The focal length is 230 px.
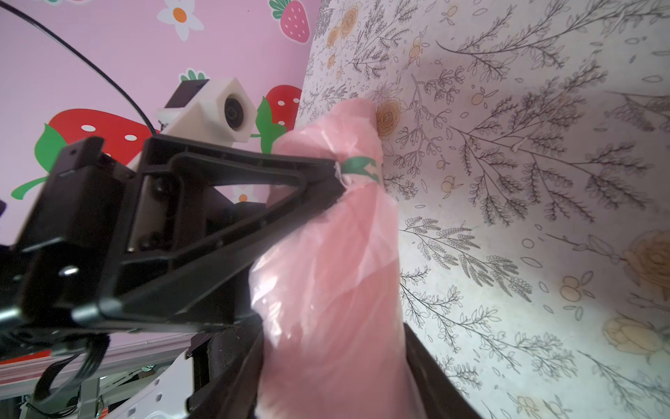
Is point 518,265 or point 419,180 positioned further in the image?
point 419,180

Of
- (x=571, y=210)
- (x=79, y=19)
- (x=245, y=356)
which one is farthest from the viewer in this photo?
(x=79, y=19)

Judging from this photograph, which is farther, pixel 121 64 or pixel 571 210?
pixel 121 64

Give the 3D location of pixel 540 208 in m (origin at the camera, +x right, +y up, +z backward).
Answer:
(0.137, -0.002, -0.153)

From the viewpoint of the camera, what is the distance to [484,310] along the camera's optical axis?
6.79 inches

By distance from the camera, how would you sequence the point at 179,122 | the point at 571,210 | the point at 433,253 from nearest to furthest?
the point at 179,122, the point at 571,210, the point at 433,253

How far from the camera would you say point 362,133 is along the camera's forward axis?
99 mm

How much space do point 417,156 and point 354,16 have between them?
0.24 m

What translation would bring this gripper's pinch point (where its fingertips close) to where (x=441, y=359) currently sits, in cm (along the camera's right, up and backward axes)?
(9.2, -6.9, -9.9)

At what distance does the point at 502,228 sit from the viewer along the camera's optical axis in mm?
169

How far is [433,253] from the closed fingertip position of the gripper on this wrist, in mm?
146

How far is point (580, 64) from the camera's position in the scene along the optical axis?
0.472ft

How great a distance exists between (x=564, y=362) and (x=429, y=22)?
27.8 cm

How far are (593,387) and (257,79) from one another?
55.0 centimetres

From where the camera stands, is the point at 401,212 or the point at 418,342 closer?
the point at 418,342

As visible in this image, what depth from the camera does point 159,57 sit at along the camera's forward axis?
37.9 cm

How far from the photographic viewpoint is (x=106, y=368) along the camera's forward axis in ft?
1.48

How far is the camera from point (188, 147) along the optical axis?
92mm

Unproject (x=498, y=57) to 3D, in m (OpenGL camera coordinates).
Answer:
(0.130, 0.107, -0.181)

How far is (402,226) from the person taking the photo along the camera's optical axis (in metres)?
0.24

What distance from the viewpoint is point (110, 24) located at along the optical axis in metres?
0.34

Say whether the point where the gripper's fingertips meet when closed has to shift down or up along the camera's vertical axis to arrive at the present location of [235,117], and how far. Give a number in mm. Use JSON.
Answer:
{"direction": "up", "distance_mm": 99}

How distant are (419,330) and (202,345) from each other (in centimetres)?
20.2

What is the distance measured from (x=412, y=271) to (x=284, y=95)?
1.412 feet

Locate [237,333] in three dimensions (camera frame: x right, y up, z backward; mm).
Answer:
(-89, -115, -224)

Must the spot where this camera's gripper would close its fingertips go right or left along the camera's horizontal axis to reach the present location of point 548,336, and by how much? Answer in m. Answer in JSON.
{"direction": "right", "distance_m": 0.134}

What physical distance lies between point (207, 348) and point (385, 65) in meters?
0.34
